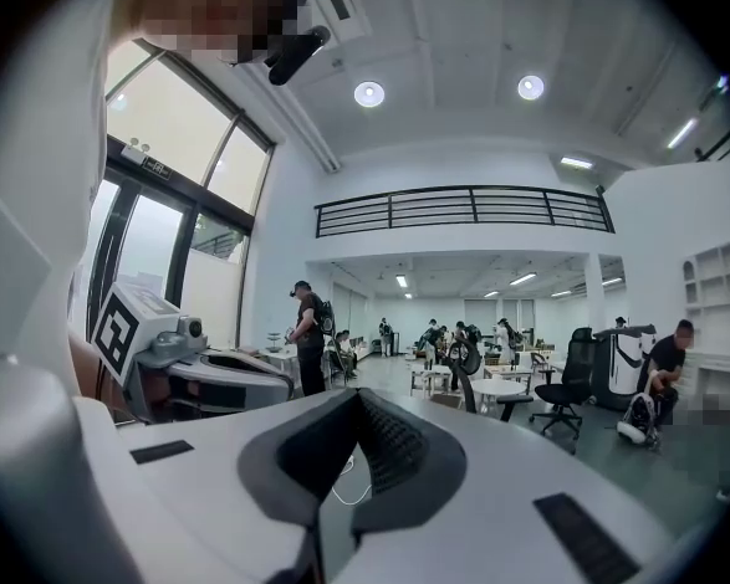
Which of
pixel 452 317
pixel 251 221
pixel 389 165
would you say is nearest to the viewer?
pixel 251 221

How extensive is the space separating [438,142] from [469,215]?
5.851 ft

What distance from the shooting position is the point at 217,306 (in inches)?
82.51

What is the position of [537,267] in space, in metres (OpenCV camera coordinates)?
(3.809, -0.557, 3.266)

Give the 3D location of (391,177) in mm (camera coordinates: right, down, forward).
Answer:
(519, -2294, 3393)

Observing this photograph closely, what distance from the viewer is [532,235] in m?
2.292

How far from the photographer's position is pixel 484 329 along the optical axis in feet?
16.845

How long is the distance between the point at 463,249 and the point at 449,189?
3.986 ft

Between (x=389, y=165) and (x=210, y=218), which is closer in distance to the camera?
(x=210, y=218)

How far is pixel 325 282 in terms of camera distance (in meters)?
4.160

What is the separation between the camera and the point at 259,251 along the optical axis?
7.921ft

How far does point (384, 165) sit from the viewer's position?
3.481 meters

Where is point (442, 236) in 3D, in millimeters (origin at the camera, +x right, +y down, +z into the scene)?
(1202, -868, 2752)

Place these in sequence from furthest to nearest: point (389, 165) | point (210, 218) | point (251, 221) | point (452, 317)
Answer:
point (452, 317) > point (389, 165) > point (251, 221) > point (210, 218)

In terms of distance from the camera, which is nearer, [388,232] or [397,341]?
[388,232]

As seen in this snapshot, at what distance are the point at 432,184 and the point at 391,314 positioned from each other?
3.620 meters

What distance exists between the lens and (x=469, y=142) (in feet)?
9.684

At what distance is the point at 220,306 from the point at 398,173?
3837 millimetres

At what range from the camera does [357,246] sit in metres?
3.165

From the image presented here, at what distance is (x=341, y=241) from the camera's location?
3278mm

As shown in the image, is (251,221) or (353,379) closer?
(251,221)

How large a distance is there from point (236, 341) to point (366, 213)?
9.956ft

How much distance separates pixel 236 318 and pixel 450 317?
5015mm
